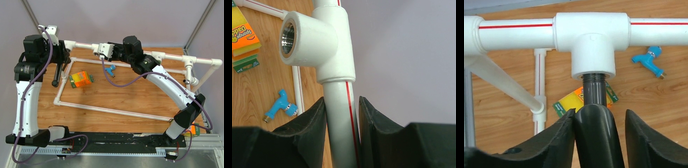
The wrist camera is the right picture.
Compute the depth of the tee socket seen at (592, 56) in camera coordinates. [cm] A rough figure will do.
16 cm
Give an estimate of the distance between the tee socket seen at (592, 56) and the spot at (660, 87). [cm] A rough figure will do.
45 cm
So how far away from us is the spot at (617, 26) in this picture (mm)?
159 mm
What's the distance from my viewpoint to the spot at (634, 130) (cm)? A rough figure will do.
10 cm
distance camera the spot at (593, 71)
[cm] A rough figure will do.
15 cm
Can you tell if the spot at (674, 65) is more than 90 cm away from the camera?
no
